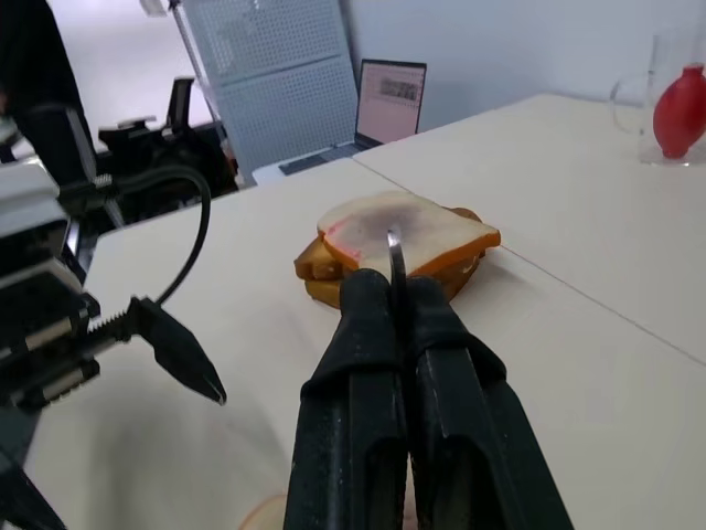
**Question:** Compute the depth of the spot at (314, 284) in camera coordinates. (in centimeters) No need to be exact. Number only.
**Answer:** 36

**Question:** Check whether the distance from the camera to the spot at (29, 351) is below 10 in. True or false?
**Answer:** true

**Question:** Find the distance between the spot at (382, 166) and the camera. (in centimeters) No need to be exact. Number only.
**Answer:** 64

